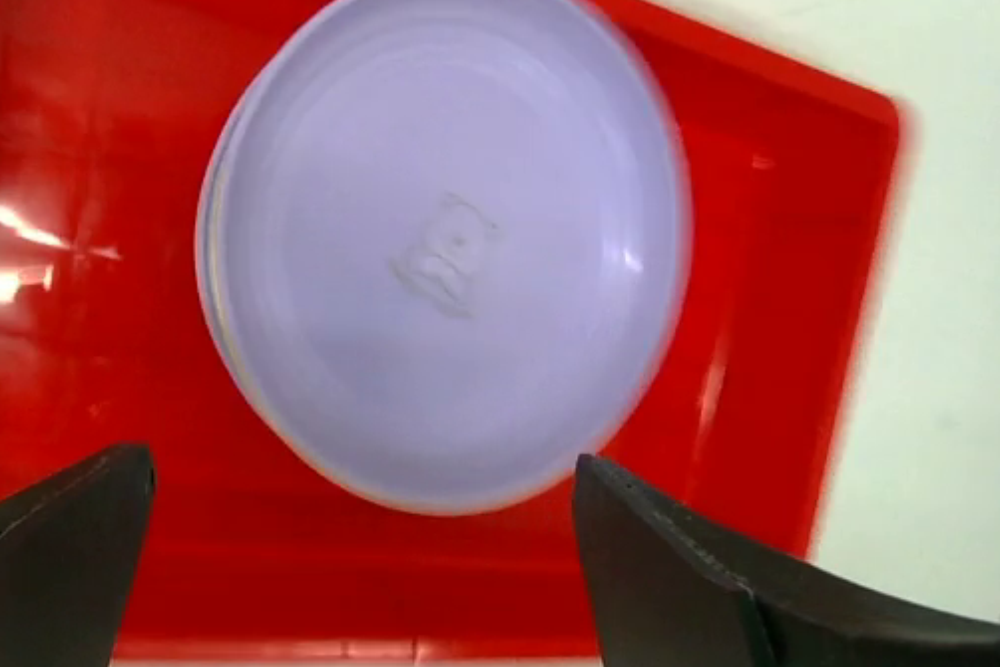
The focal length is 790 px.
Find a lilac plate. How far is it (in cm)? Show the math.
Location: (443, 241)
Edges: (267, 420), (634, 54)
Size in the image = sqrt((634 - 267)**2 + (420 - 54)**2) = 518 px
Real size ~ 20.2 cm
Depth = focal length * real size / size in the image = 790 * 20.2 / 518 = 30.8 cm
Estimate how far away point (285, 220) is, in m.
0.279
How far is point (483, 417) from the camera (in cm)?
32.8
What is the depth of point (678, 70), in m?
0.359
